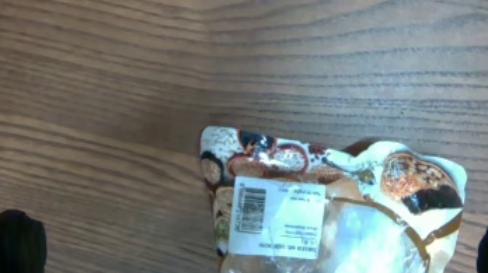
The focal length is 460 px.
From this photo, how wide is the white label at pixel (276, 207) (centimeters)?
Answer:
I'd put it at 4.7 cm.
